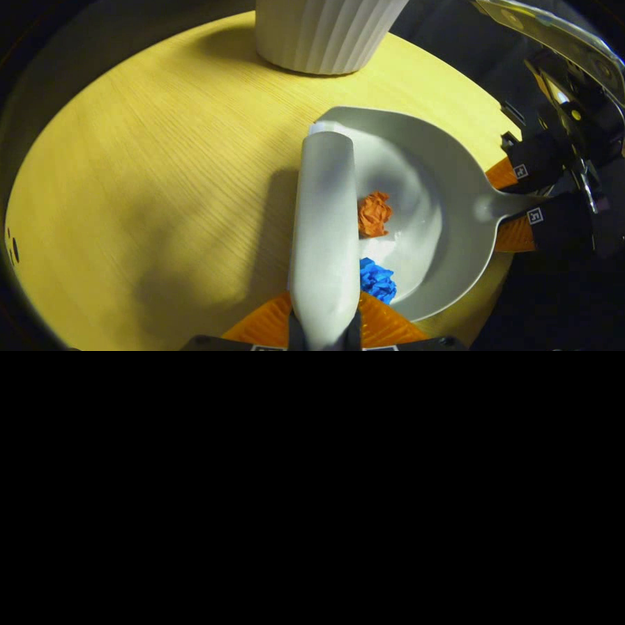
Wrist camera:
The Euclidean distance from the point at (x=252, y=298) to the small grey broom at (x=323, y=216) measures 12.1 cm.
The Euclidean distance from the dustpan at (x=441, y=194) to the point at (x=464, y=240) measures 6.5 cm.
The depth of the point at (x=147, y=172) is 19.5 cm.
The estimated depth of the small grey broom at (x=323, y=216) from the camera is 12.0 cm.
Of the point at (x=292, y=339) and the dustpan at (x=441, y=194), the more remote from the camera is the dustpan at (x=441, y=194).
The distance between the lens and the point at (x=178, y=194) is 19.3 cm.
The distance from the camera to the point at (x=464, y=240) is 18.7 cm.
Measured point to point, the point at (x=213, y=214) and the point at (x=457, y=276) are 24.4 cm apart.
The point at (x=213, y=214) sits 19.1 cm from the camera.
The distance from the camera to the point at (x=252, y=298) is 16.2 cm.
